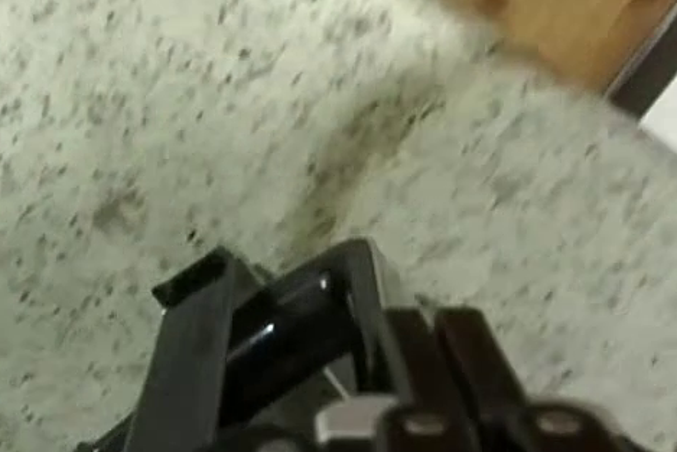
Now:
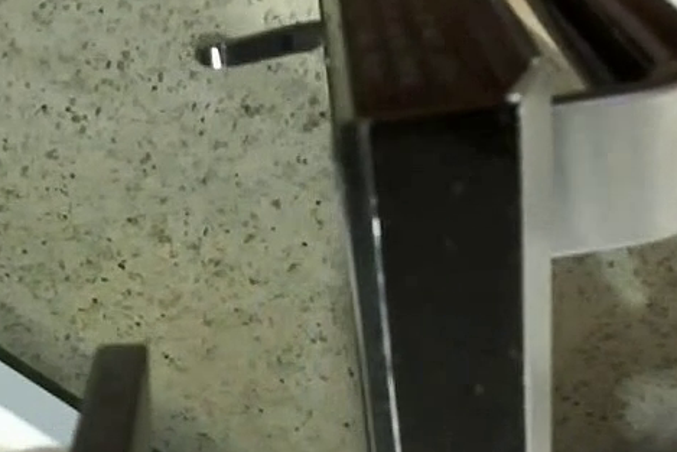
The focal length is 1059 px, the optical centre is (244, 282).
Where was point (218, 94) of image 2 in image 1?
hidden
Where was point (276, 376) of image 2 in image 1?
out of view
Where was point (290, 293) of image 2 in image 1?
out of view
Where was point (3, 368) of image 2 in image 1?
out of view
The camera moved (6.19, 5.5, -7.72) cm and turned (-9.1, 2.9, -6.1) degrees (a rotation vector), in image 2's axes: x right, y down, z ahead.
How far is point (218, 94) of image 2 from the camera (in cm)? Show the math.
In image 1: hidden, so can't triangulate
Depth by eye ≈ 45.7 cm
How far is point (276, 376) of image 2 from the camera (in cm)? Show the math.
In image 1: out of view, so can't triangulate
Depth by eye ≈ 52.9 cm
